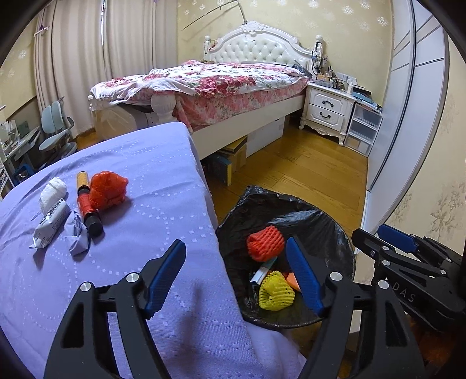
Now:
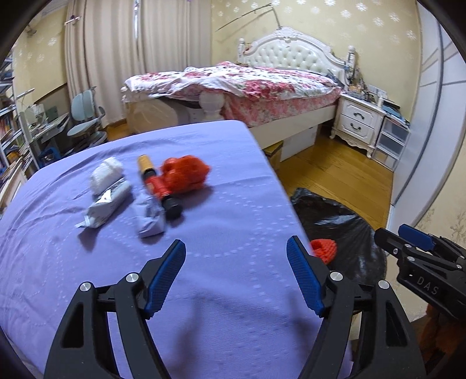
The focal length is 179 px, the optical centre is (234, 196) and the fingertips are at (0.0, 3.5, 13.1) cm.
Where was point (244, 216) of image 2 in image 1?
[154, 230]
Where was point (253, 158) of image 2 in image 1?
[180, 162]
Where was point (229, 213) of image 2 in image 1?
[142, 227]
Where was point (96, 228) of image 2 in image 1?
[43, 248]
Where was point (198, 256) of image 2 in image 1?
[110, 273]
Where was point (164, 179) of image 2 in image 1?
[89, 197]
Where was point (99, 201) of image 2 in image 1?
[42, 222]
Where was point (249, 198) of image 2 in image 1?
[163, 209]
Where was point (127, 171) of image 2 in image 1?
[70, 189]
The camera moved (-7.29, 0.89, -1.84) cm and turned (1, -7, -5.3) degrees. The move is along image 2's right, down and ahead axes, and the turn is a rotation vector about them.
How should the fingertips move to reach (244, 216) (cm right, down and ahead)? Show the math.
Same point in image 1: (154, 230)
Lens distortion: too large to triangulate
Depth: about 19.0 cm
Right of the camera = (x - centre x) * depth / focal length = (244 - 234) * 19.0 / 179 = 1.1 cm
Down from the camera = (y - centre y) * depth / focal length = (216 - 196) * 19.0 / 179 = 2.1 cm
From the fingertips = (right, down, depth) - fingertips = (1.1, 2.1, 19.0) - (0.0, 3.5, 13.1) = (1.1, -1.4, 5.9) cm
Between the fingers? no
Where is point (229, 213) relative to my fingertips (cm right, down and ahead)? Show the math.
Same point in image 1: (142, 227)
Lens distortion: too large to triangulate
Depth: about 19.5 cm
Right of the camera = (x - centre x) * depth / focal length = (229 - 234) * 19.5 / 179 = -0.5 cm
Down from the camera = (y - centre y) * depth / focal length = (213 - 196) * 19.5 / 179 = 1.9 cm
From the fingertips = (right, down, depth) - fingertips = (-0.5, 1.9, 19.5) - (0.0, 3.5, 13.1) = (-0.5, -1.6, 6.4) cm
Between the fingers? no
